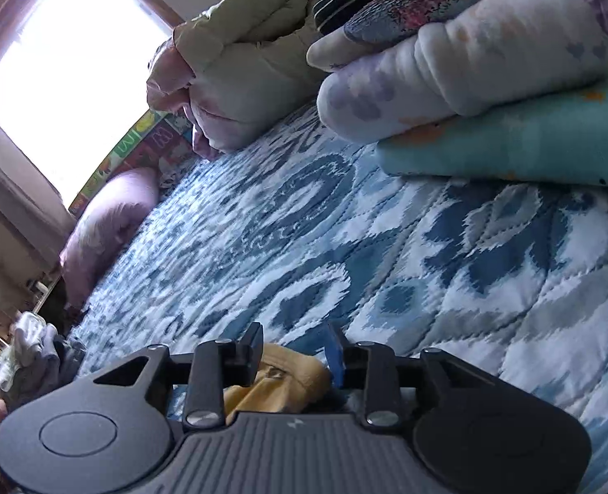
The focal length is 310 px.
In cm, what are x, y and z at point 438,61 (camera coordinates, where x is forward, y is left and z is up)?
(12.2, -6.8, 9.3)

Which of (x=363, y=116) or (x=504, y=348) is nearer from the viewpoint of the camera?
(x=504, y=348)

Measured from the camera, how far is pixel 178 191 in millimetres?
1103

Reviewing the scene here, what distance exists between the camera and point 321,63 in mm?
197

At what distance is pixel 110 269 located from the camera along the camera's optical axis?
41.95 inches

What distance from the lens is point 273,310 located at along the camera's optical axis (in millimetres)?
204

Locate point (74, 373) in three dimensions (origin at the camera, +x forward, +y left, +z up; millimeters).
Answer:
(456, 465, -254)

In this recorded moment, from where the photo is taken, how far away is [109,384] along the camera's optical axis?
63 mm

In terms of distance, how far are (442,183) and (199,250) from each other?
1.090 feet

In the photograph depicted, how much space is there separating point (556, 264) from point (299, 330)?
138 mm

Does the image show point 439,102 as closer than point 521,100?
No

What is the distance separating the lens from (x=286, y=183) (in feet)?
1.17

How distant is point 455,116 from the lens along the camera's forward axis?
15.0cm

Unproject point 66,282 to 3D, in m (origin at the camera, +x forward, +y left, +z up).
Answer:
(1.189, 1.178, -0.168)

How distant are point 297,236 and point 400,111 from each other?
129 mm

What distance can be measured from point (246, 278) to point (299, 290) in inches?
2.98

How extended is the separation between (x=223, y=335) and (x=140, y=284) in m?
0.38

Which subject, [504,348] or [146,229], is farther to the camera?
[146,229]

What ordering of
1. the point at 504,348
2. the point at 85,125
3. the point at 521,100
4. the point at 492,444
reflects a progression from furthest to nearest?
the point at 85,125
the point at 521,100
the point at 504,348
the point at 492,444

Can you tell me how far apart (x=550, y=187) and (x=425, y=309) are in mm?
93

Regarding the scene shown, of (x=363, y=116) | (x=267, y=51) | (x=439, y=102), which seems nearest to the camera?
(x=439, y=102)

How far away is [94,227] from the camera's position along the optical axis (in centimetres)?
110.1

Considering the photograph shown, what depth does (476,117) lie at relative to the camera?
0.14m
